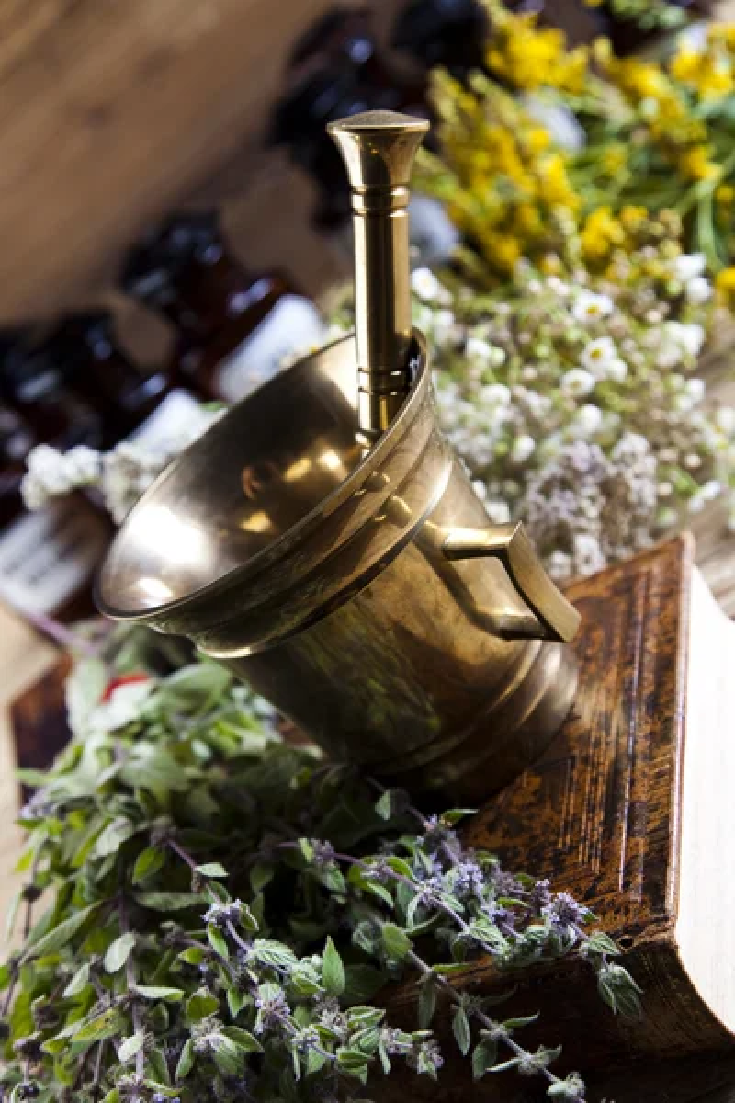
(1) Identify the one closer to the camera: the brass mortar or the label on bottle @ x=271, y=346.
Solution: brass mortar
(2) I'd like the real length of the brass mortar, please. Use m. A rough figure will do. Number only.
Solution: 0.13
(3) Give me the direct distance from the label on bottle @ x=271, y=346 to the brass mortar @ x=357, y=570. Use m. A rough figure will do. Number only.
Solution: 0.32
